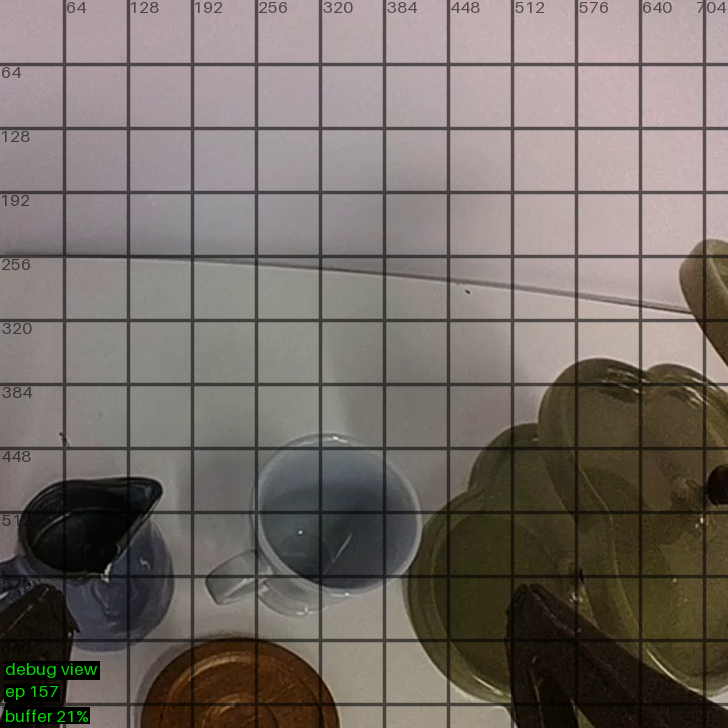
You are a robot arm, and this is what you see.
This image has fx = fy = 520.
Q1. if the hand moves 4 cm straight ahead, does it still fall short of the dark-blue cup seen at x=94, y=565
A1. yes

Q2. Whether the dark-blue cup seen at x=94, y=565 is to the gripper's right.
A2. no

